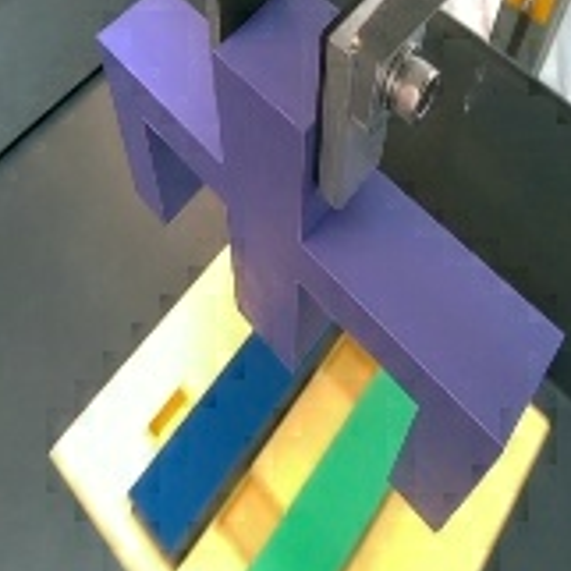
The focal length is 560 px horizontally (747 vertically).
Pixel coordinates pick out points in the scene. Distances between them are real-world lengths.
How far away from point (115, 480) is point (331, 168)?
267 mm

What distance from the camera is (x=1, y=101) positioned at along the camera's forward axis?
49.6 cm

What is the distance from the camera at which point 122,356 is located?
43.5 centimetres

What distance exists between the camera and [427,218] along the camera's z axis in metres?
0.160

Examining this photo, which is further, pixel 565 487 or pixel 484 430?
pixel 565 487

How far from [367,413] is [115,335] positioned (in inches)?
8.33

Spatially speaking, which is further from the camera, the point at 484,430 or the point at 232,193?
the point at 232,193

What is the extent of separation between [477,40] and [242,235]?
0.810ft

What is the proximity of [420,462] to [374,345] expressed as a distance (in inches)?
1.44

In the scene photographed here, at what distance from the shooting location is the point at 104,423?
0.358 m

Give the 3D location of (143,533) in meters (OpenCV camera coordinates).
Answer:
(-0.085, 0.111, 0.334)

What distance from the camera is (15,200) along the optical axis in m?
0.484

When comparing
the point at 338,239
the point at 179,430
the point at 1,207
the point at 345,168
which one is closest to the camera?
the point at 345,168

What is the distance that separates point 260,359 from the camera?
35.3cm

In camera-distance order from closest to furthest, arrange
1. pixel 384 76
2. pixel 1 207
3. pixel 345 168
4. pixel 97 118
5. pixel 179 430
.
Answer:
pixel 384 76, pixel 345 168, pixel 179 430, pixel 1 207, pixel 97 118

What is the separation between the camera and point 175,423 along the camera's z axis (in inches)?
14.42

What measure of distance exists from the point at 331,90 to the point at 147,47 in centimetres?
9.6

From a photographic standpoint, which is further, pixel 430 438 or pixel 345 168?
pixel 430 438

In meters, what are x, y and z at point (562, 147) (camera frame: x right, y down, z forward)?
(0.173, -0.065, 0.349)

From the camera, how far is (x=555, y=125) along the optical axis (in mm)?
346

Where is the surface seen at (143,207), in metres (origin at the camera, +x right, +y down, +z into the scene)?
(-0.127, -0.053, 0.489)

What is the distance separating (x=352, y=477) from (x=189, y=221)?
23.6 cm

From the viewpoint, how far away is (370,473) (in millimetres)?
329
